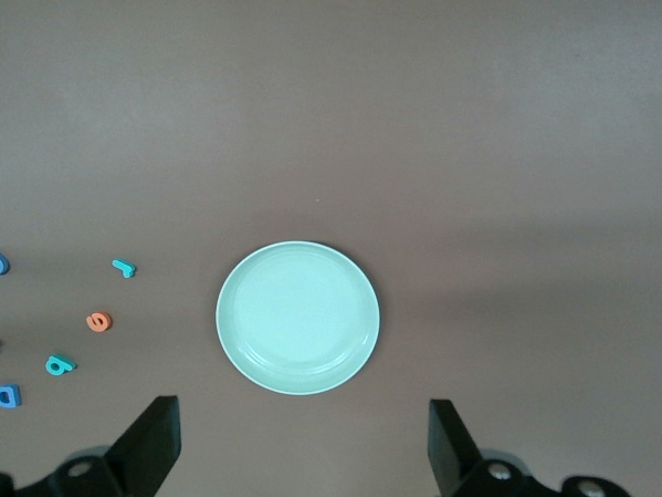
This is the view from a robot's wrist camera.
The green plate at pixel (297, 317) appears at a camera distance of 0.538 m.
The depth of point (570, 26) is 0.463 m.
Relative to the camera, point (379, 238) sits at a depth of 0.518 m.
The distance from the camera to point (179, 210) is 0.518 m.
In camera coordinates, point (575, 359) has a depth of 0.543 m.
